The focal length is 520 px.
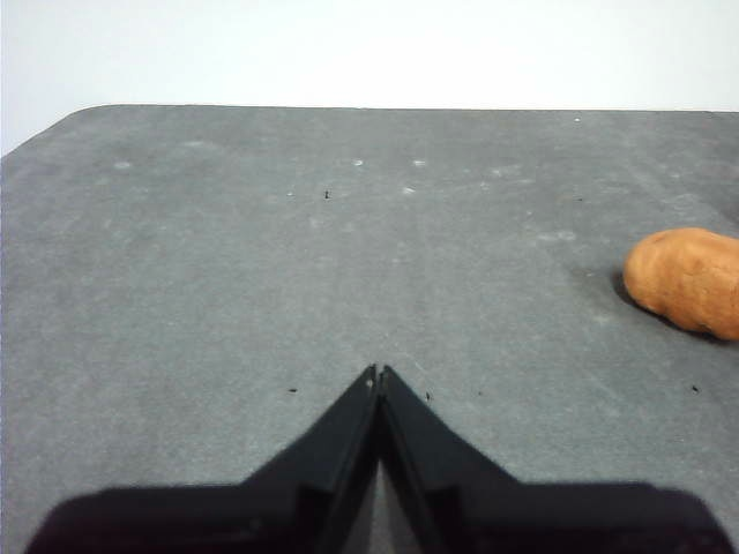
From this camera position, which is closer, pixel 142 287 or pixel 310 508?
pixel 310 508

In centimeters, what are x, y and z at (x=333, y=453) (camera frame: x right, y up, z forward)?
(-0.8, -2.9, 8.8)

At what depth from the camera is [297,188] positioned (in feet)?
1.624

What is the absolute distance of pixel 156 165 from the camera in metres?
0.534

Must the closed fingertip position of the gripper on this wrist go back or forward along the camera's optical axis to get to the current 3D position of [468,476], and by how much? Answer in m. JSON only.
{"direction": "back", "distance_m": 0.052}

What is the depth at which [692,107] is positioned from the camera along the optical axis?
2.420ft

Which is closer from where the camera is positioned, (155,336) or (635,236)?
(155,336)

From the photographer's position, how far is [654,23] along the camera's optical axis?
0.677 m

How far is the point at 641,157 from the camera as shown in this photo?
58.0 centimetres

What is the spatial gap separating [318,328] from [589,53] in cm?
58.9

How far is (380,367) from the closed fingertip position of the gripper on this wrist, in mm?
161

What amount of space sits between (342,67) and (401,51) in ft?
0.262

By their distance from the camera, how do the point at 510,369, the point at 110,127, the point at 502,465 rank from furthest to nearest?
the point at 110,127 → the point at 510,369 → the point at 502,465

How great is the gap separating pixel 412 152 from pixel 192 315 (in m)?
0.336

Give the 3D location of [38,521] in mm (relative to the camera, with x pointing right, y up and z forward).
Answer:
(-139, -100, 214)

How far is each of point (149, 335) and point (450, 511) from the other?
29.0 centimetres

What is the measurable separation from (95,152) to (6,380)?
351 millimetres

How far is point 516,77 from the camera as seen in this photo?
70.9 centimetres

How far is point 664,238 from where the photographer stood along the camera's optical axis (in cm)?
33.1

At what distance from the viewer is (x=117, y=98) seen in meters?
0.708

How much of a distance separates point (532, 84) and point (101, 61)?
570 millimetres

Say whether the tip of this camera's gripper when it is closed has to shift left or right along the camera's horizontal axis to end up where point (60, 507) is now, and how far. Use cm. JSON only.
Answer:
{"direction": "left", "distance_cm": 3.4}

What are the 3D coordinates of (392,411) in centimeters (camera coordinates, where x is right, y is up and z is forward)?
(0.3, -2.7, 10.4)

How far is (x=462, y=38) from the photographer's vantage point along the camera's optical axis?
0.681 metres

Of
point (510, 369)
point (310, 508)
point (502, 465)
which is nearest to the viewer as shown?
point (310, 508)

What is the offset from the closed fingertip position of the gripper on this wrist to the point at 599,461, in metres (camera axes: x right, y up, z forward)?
(0.102, -0.058, 0.111)

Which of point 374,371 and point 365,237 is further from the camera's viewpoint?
point 365,237
